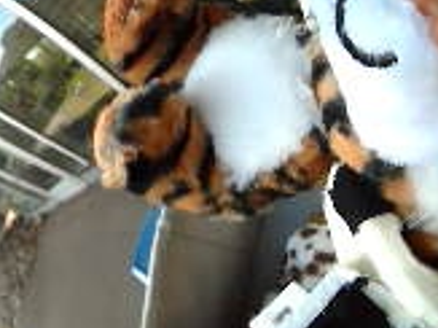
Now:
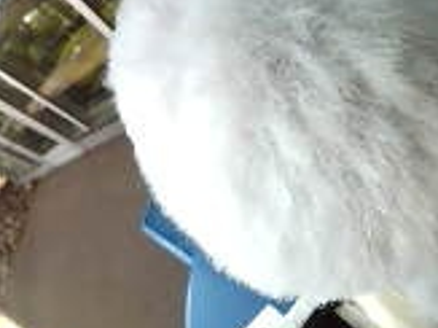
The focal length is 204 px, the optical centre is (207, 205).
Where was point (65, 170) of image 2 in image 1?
[70, 205]
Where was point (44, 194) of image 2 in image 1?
[52, 229]
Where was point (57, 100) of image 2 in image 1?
[59, 139]
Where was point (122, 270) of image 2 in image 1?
[124, 307]
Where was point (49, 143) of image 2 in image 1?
[54, 179]
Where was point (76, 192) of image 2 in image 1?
[81, 226]
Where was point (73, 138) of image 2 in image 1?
[76, 173]
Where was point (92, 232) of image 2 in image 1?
[96, 267]
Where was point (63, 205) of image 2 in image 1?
[69, 239]
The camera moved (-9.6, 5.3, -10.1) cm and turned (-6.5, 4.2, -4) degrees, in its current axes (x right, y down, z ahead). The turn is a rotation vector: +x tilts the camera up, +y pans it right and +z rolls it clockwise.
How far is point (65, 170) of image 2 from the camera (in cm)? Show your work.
Same point in image 1: (70, 205)
Lens distortion: too large to triangulate
Depth ≈ 250.6 cm
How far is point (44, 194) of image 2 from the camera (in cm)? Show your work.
Same point in image 1: (52, 229)
Lens distortion: too large to triangulate
Depth ≈ 270.4 cm
